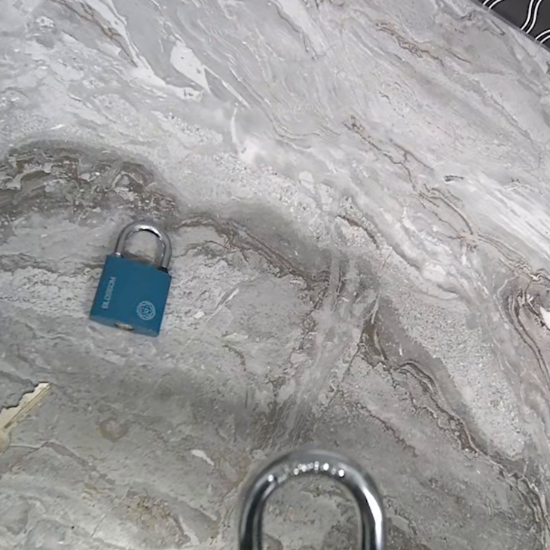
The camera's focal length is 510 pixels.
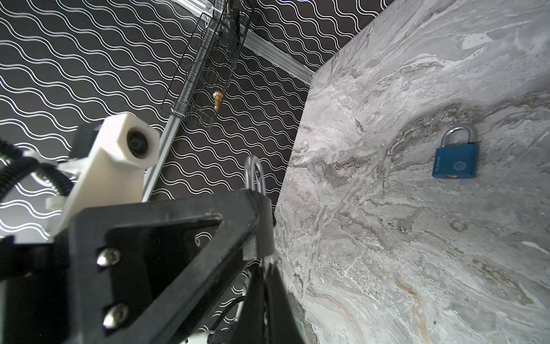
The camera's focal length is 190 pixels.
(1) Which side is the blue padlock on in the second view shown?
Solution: right
